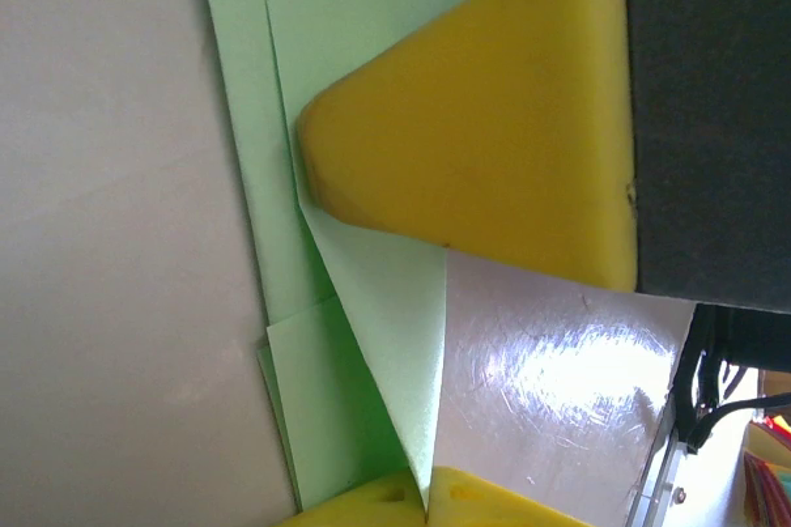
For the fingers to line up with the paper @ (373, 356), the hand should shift 0.009 metres to the left.
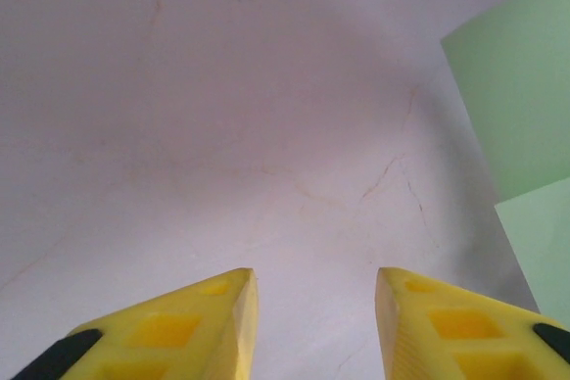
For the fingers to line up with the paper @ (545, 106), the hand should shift 0.123 metres to the right.
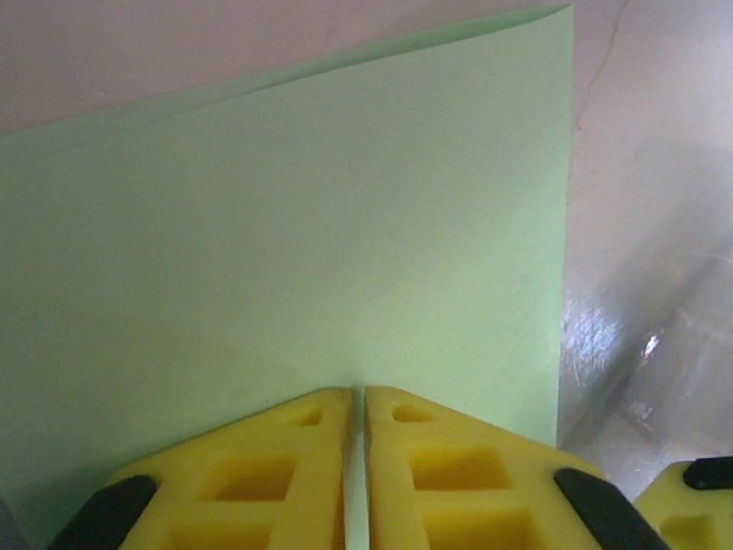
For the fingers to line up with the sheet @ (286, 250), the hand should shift 0.009 metres to the left.
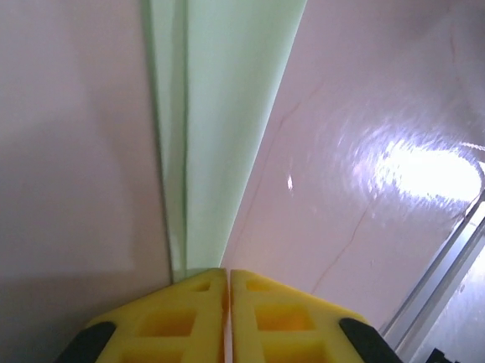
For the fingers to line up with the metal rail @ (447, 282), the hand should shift 0.154 metres to the right.
